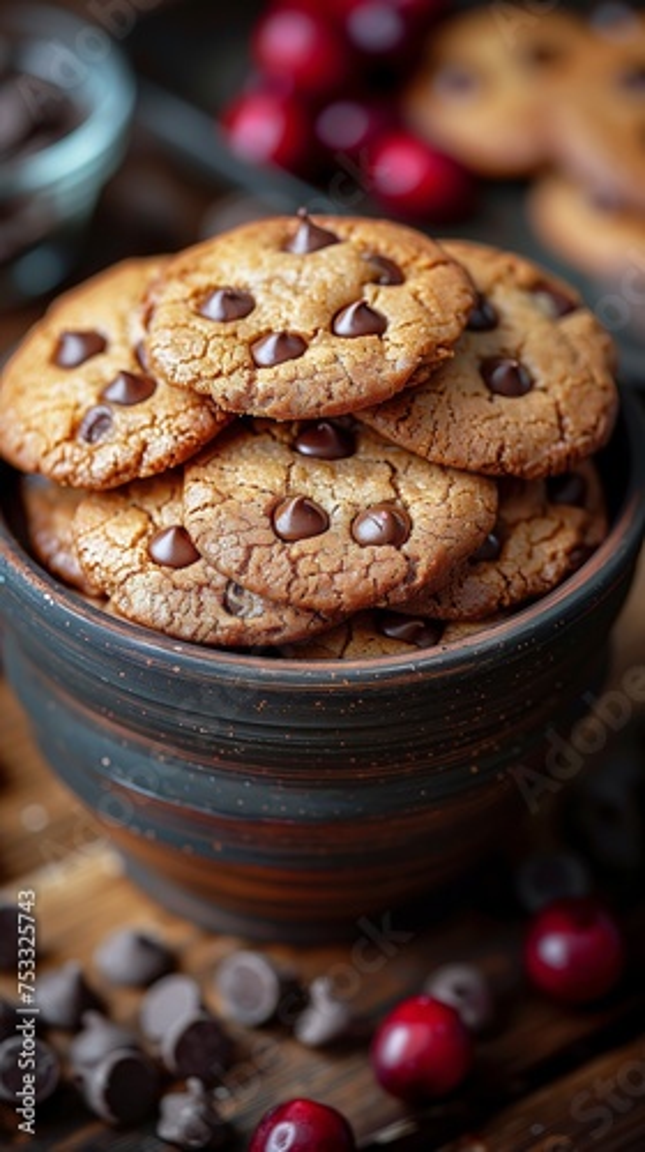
- Can you estimate how wide the chocolate chip seen at (254, 989) actually is in millimeters? Digits only.
= 12
- The red cranberry seen at (574, 950): how wide in millimeters? Digits only.
= 17
- The chocolate chip seen at (254, 989) — depth in millimeters? Digits only.
= 392
- Depth of the red cranberry seen at (574, 950) from the viewer in millimeters? Digits only.
= 391
